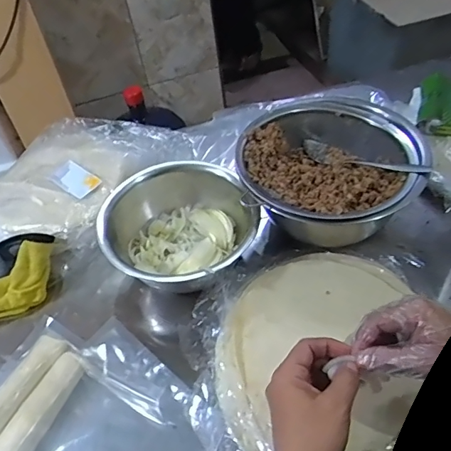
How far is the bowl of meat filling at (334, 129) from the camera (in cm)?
58.1
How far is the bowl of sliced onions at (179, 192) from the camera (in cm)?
57.2
